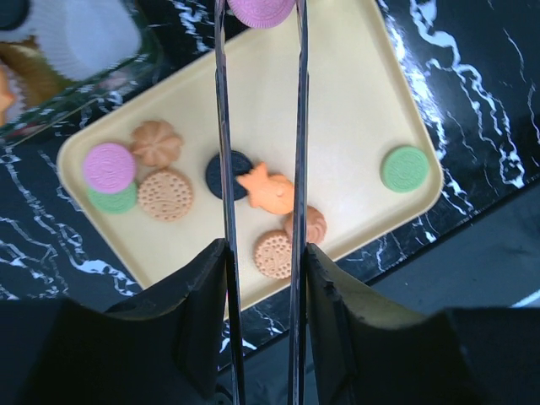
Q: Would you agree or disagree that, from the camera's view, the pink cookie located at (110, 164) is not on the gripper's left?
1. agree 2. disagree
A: 2. disagree
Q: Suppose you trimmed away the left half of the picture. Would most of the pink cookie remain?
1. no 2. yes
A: 1. no
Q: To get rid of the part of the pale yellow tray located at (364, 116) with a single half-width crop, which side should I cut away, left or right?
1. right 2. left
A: 1. right
